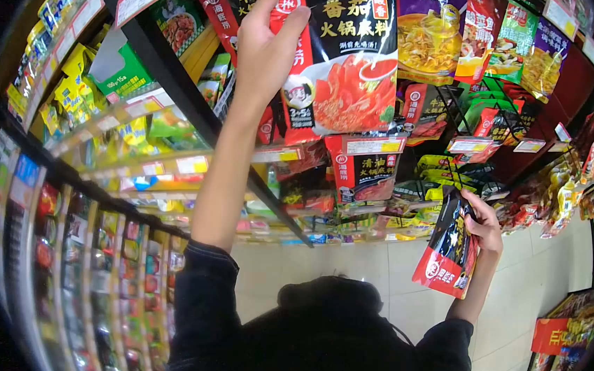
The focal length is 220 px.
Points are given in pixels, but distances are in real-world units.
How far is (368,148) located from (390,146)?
0.036m

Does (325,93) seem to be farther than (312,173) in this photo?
No

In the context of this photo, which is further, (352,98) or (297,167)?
(297,167)

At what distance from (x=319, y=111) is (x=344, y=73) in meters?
0.055

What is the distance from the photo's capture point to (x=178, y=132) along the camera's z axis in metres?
0.383

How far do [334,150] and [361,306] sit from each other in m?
0.430

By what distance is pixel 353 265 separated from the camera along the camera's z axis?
4.765 ft

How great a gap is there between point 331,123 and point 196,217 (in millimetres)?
225

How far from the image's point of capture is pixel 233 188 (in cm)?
26.4

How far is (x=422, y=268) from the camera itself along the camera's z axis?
24.4 cm

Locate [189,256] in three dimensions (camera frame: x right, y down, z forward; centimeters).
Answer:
(-16.8, 11.2, 29.4)

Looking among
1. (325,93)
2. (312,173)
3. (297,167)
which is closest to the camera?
(325,93)

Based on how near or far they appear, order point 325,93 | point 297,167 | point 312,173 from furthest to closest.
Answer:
point 312,173 → point 297,167 → point 325,93

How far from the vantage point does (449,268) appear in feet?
0.844

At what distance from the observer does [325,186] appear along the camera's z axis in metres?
0.750

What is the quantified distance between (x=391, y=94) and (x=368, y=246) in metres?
1.354

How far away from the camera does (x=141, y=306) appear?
93.3cm

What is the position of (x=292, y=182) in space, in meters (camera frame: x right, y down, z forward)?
(-0.016, -0.011, 0.718)

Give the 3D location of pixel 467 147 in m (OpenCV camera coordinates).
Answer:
(0.301, -0.063, 0.287)

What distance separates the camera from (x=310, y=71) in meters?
0.210

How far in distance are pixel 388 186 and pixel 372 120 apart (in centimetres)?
26.9

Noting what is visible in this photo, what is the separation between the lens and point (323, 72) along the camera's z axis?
0.210 m
